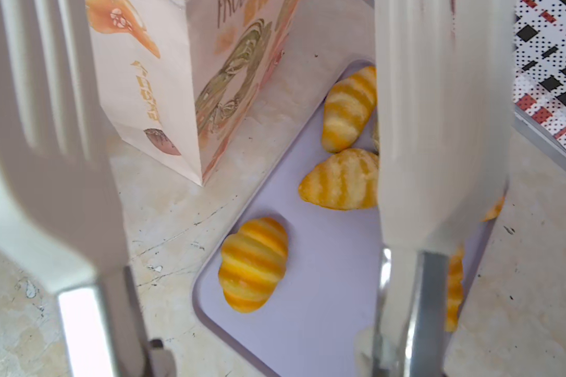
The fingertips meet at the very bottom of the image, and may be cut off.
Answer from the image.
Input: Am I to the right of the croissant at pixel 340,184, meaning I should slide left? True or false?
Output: False.
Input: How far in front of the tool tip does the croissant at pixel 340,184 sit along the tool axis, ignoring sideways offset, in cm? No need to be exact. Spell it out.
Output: Twenty-eight centimetres.
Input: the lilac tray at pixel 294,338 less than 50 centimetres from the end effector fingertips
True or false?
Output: True.
